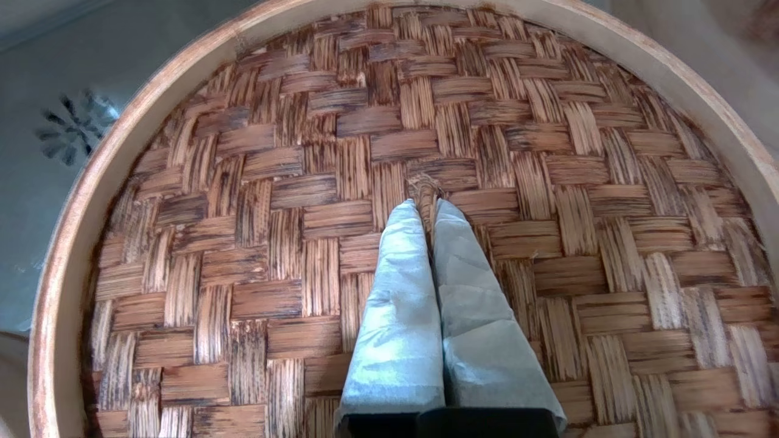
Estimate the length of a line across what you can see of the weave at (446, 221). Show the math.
Real span ≈ 25.7 cm
Endpoints: (107, 220), (751, 222)
Span in the image = √((751 − 107)² + (222 − 220)²) = 644 px
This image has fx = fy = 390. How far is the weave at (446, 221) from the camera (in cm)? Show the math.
Depth = focal length × real span / span in the image = 390 × 25.7 / 644 = 15.6 cm
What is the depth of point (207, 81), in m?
0.188
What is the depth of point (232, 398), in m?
0.137
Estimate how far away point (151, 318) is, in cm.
14.9
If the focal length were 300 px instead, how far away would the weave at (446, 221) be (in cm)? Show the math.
Depth = focal length × real span / span in the image = 300 × 25.7 / 644 = 12.0 cm
